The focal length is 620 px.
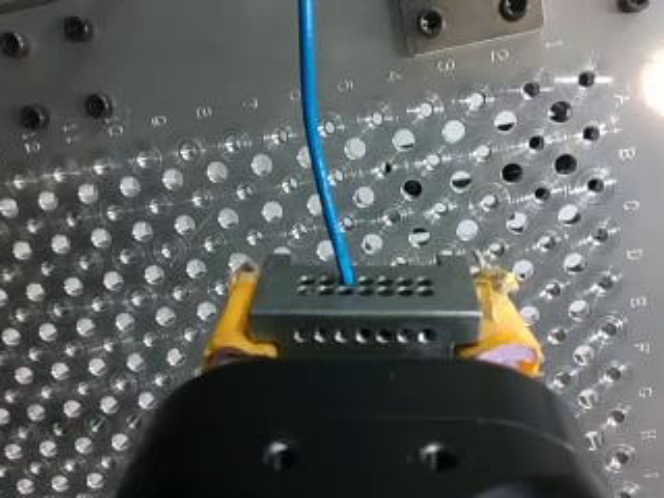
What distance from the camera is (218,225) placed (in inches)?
11.60

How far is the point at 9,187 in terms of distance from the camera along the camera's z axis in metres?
0.314

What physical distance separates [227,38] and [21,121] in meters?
0.106

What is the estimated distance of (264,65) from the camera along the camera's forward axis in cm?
27.7

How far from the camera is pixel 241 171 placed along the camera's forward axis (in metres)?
0.289

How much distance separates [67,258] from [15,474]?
0.128m

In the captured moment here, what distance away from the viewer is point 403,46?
26.3 centimetres

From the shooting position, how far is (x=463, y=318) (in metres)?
0.111

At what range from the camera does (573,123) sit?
0.837 feet

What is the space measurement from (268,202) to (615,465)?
20.3 cm

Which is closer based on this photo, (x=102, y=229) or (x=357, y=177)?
(x=357, y=177)

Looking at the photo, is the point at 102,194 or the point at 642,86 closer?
the point at 642,86

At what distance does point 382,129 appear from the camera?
0.893ft

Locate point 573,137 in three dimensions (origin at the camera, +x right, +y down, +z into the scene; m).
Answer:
(0.100, -0.046, 0.256)

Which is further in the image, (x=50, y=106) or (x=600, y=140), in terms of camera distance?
(x=50, y=106)

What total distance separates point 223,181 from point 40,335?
12.7 centimetres

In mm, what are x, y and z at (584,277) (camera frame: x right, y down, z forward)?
(110, 12, 268)
